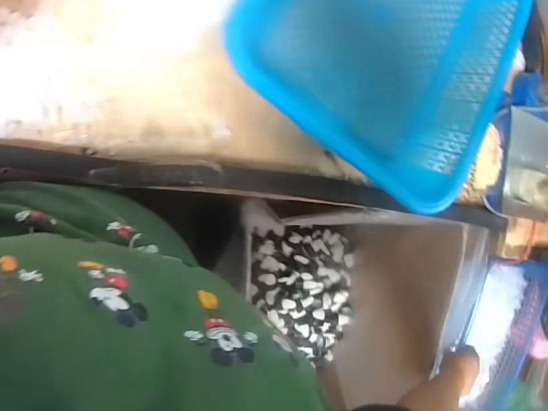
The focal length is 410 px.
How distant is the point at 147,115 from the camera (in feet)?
1.192

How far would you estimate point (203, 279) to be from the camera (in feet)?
0.870

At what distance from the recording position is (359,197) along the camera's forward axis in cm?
41.7

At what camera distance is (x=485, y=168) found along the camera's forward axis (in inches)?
18.06

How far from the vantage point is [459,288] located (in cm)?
59.6

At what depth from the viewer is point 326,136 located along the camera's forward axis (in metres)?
0.346

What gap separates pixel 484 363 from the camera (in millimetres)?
834

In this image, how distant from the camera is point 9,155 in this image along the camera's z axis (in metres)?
0.322

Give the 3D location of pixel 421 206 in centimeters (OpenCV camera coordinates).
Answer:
(14.5, -0.1, 38.2)

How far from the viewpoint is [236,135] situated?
391 millimetres

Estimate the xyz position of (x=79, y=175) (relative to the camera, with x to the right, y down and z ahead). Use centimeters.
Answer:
(-17.9, -3.0, 35.2)

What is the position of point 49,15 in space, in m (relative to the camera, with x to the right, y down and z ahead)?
(-0.192, -0.181, 0.306)

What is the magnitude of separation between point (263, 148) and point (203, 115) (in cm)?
6.7
